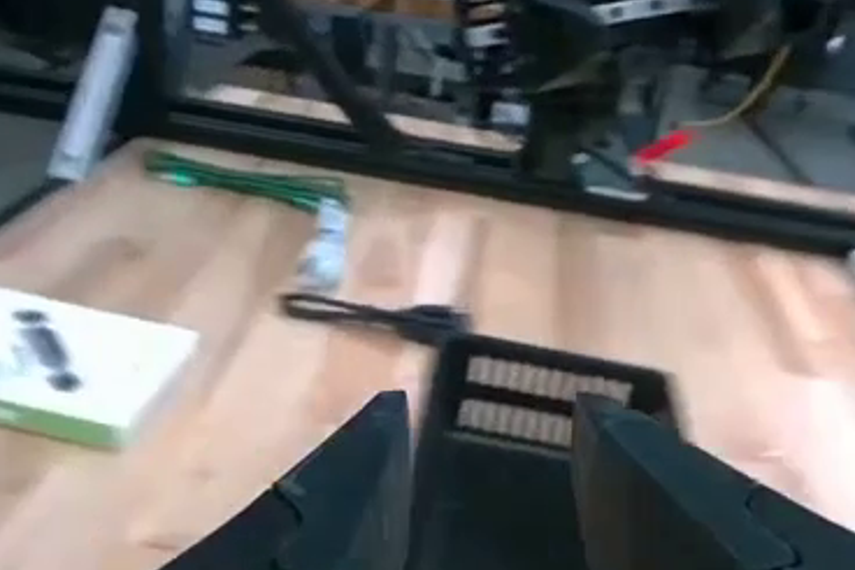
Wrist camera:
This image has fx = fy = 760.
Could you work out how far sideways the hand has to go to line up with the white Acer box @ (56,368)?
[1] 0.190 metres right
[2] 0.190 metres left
[2] 0.190 metres left
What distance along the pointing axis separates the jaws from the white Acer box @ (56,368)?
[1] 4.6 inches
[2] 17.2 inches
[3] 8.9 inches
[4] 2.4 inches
[3] 8.9 inches
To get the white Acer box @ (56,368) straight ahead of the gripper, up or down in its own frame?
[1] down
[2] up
[1] down
